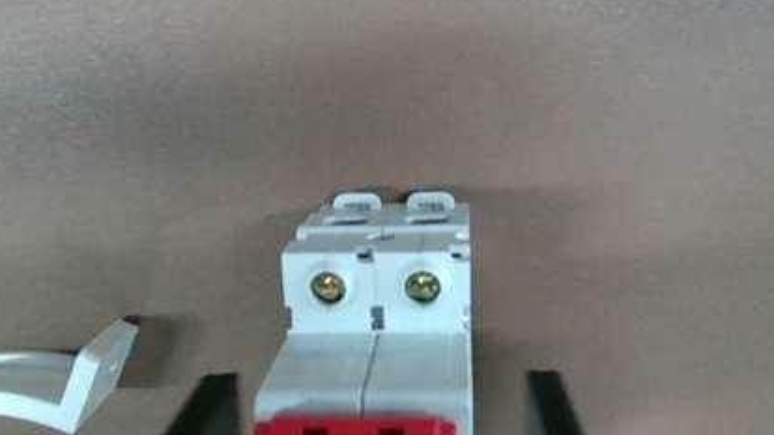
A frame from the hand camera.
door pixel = no door in view
